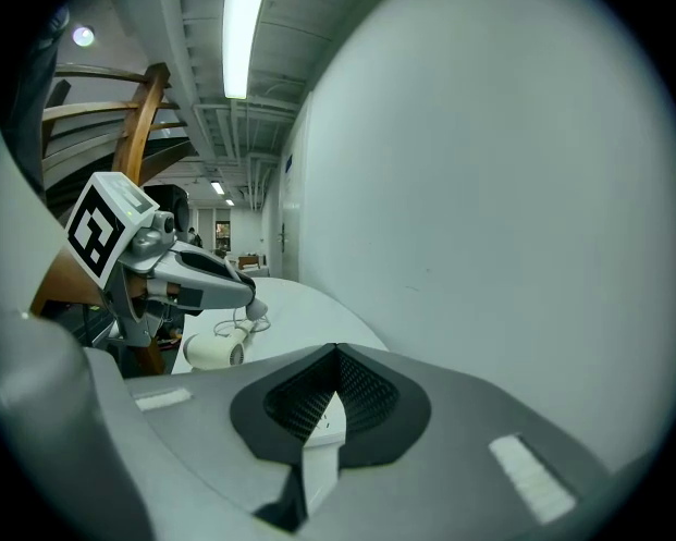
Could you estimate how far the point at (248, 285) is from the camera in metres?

0.167 m.

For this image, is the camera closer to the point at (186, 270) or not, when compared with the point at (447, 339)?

Yep.

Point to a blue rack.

No blue rack in view, so I can't say.

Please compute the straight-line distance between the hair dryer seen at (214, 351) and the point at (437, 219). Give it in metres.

0.500 m.

